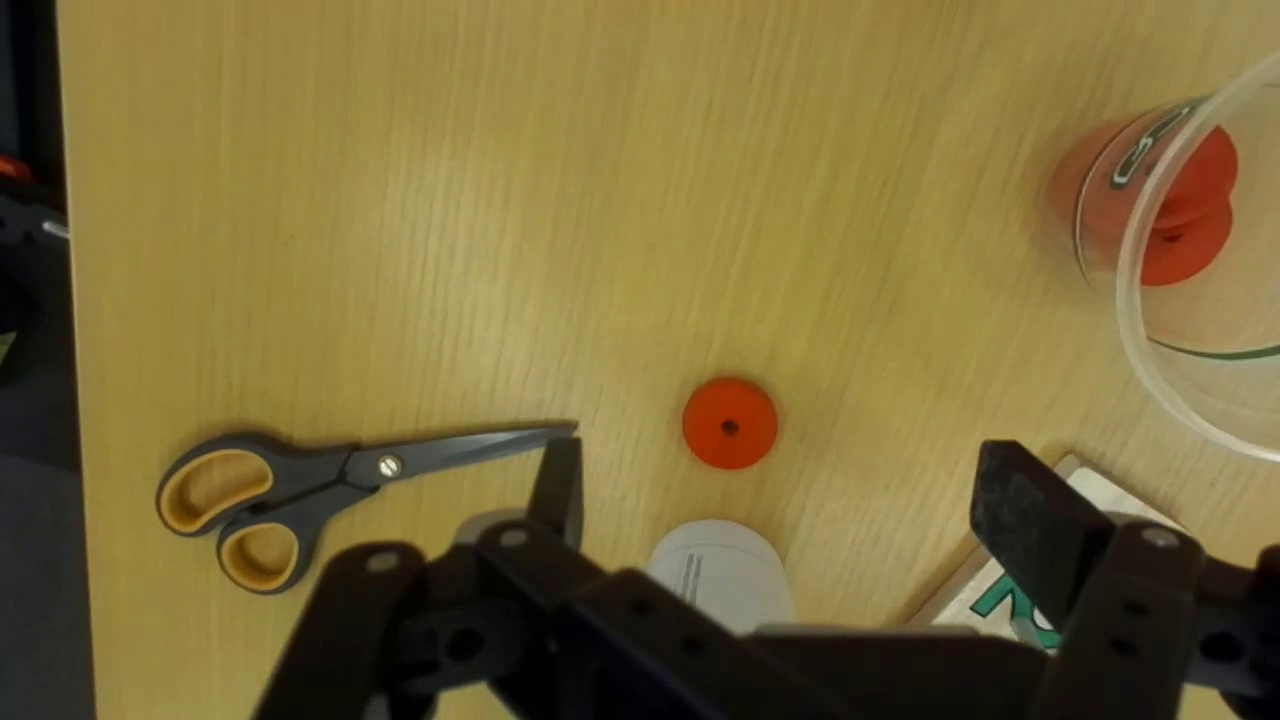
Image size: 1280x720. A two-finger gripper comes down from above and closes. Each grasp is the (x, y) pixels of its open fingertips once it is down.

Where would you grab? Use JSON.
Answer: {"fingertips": [[657, 414], [801, 421]]}

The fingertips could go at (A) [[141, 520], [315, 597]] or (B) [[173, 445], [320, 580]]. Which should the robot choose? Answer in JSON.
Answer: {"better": "B", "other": "slips"}

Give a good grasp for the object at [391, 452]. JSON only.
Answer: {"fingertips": [[305, 418], [383, 513]]}

